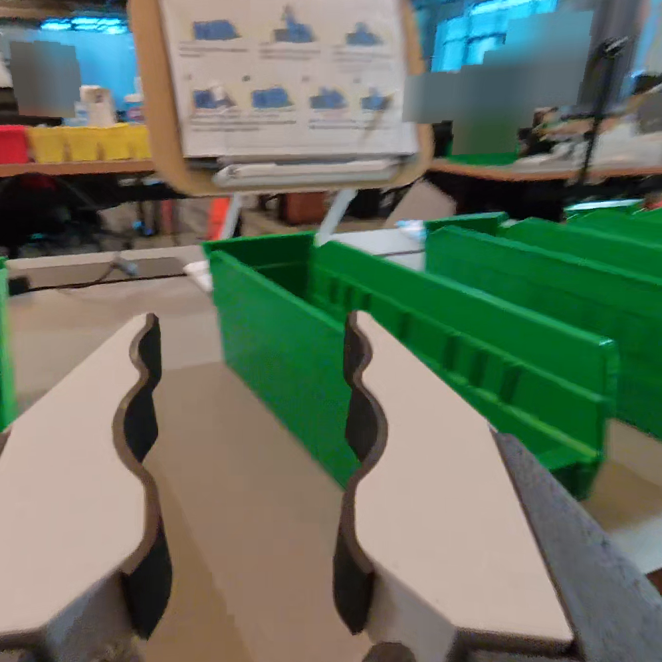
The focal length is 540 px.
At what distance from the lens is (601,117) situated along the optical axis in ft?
5.047

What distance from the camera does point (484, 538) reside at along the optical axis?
0.249 ft

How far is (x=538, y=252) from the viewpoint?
0.438 m

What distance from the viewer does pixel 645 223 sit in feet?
1.905

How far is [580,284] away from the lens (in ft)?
1.353

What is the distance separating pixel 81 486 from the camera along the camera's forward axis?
0.075 m

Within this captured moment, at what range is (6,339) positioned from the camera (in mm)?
222

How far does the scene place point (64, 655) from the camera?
0.184 ft
